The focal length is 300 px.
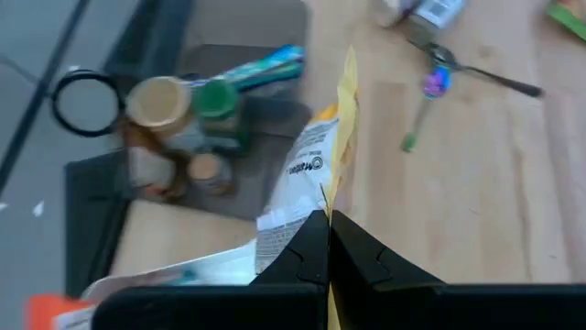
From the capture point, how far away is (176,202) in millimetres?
381

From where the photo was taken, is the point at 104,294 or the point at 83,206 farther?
the point at 83,206

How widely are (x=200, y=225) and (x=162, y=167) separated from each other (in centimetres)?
9.6

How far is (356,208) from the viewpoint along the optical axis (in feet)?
1.218

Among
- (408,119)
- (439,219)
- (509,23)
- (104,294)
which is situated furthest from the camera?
(509,23)

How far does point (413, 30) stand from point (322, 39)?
133 mm

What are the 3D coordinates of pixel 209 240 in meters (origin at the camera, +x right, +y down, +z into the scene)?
(-0.106, 0.090, 0.366)

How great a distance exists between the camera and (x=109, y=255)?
1.158ft

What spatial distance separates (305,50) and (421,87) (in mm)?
176

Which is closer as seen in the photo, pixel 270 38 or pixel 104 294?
pixel 104 294

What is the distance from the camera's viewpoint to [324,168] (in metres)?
0.110

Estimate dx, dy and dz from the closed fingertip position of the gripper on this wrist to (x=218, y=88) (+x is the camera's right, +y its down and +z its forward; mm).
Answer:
(-89, -101, 195)

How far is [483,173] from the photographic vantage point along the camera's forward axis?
379mm

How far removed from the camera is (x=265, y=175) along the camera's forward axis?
38.9 centimetres

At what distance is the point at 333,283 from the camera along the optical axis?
89mm

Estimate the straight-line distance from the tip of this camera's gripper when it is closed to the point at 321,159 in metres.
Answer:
0.023

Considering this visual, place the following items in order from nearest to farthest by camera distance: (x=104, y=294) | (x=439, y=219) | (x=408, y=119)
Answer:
(x=104, y=294) → (x=439, y=219) → (x=408, y=119)

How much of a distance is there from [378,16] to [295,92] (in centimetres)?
17.6

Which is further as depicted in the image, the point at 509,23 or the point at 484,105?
the point at 509,23

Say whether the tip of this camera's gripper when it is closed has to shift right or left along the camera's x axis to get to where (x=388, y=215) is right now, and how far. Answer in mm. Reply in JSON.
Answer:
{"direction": "right", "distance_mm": 106}

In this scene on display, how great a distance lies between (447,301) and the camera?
3.5 centimetres

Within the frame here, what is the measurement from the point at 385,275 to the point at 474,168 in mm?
387

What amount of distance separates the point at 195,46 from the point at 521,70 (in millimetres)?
485

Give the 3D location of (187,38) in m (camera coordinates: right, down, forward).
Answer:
(-0.166, -0.199, 0.453)

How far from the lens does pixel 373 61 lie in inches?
17.23

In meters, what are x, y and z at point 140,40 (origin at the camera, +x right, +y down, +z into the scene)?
(-0.241, -0.197, 0.457)

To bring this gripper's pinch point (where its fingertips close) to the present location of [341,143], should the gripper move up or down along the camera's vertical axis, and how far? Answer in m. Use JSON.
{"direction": "up", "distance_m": 0.028}
